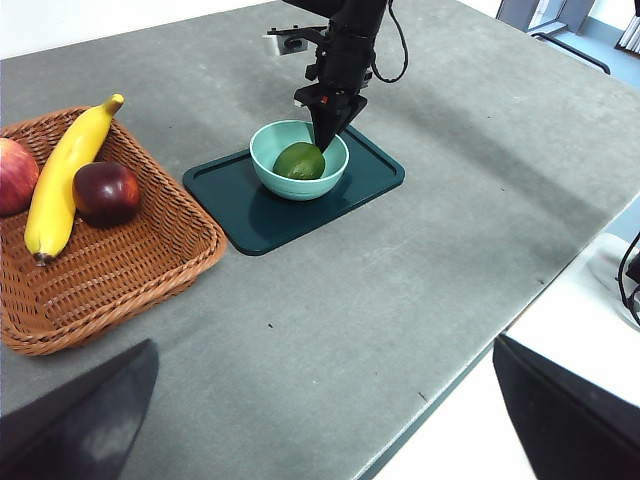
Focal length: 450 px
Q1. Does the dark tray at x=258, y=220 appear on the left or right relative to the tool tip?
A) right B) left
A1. B) left

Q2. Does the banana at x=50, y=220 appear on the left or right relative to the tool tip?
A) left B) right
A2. A) left

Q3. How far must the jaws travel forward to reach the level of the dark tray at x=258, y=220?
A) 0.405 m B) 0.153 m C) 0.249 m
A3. A) 0.405 m

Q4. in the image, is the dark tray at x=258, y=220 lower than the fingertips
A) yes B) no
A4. B) no

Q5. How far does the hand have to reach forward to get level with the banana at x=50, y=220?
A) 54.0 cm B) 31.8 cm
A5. B) 31.8 cm

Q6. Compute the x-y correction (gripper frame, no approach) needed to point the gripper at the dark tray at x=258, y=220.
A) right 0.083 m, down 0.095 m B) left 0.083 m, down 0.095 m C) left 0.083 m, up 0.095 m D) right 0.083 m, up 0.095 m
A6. B) left 0.083 m, down 0.095 m

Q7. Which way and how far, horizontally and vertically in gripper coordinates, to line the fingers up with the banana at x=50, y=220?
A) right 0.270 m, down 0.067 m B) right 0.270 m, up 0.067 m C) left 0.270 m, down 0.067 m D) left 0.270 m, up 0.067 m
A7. C) left 0.270 m, down 0.067 m

